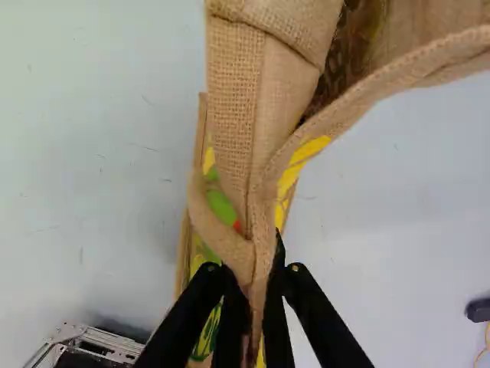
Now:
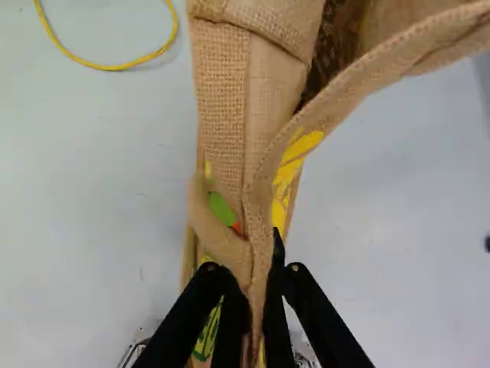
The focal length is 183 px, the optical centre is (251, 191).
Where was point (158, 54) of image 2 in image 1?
out of view
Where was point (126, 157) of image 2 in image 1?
[92, 102]
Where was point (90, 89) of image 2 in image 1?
out of view
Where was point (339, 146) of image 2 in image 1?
[364, 167]
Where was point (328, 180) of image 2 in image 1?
[339, 203]
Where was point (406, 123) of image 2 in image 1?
[441, 163]
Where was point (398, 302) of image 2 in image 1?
[367, 347]
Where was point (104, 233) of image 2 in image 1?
[41, 195]
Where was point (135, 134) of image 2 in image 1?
[113, 74]
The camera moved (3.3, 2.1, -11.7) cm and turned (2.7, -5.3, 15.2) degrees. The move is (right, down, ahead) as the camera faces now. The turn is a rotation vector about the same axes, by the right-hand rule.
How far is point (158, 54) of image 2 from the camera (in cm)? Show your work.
Same point in image 1: out of view, so can't triangulate
Estimated depth ≈ 48.6 cm
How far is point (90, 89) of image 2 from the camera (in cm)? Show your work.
Same point in image 1: out of view, so can't triangulate
Estimated depth ≈ 49.8 cm
